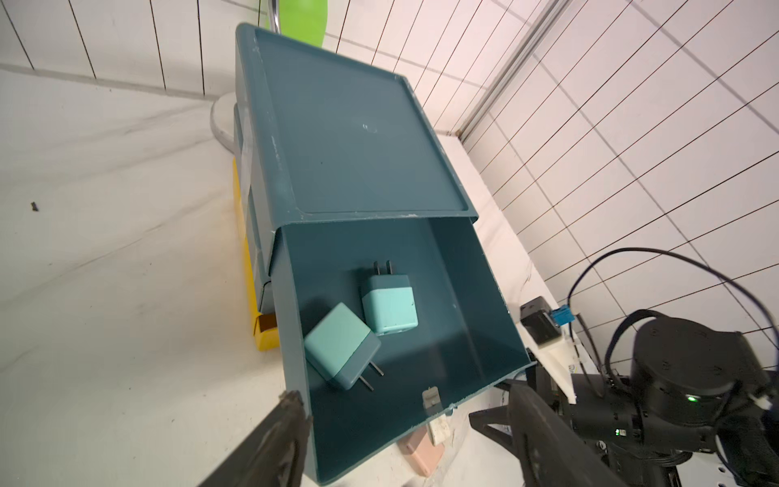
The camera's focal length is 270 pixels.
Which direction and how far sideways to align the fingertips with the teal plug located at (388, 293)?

Left 0.9 cm.

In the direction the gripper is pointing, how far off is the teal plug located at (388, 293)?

About 12.3 cm.

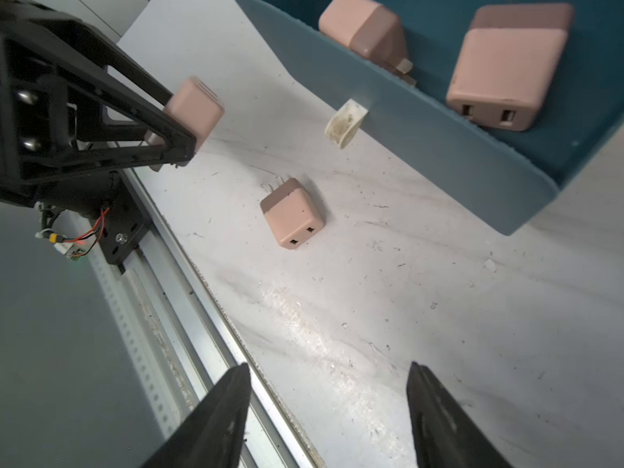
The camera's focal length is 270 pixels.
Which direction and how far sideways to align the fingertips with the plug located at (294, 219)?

Left 3.2 cm.

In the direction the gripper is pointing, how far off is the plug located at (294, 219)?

About 14.4 cm.

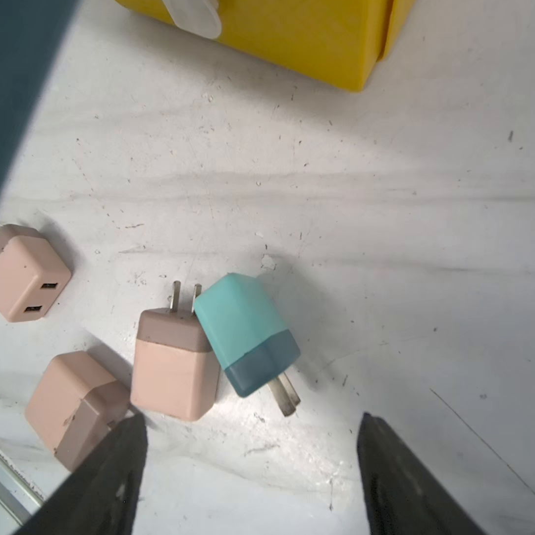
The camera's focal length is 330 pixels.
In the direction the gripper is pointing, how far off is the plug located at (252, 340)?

About 4.5 cm.

